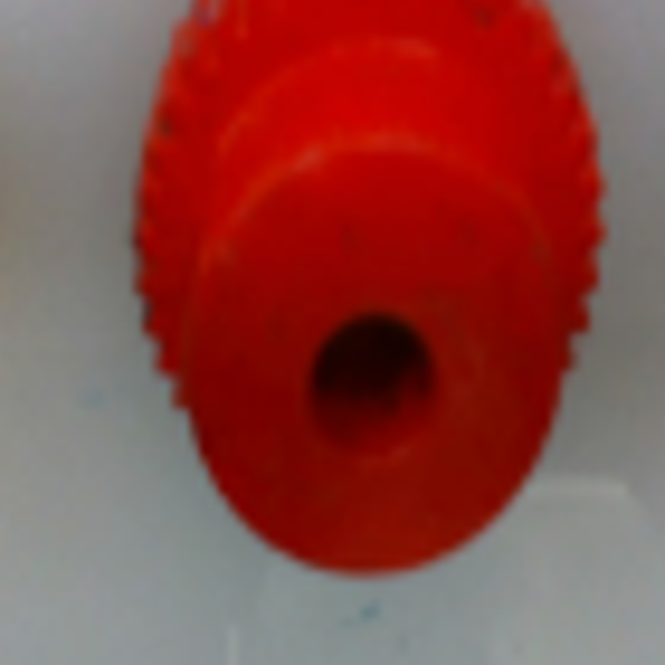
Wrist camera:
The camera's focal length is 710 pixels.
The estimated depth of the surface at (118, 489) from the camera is 25.3 centimetres.
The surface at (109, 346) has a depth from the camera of 23.7 centimetres.
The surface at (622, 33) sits 20.2 centimetres from the camera.
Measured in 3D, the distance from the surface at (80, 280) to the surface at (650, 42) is 20.0 centimetres.
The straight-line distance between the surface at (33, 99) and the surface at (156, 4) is 5.1 centimetres.
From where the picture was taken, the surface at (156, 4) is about 19.6 centimetres away.
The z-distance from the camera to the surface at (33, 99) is 21.0 centimetres.
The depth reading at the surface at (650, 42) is 20.3 centimetres.
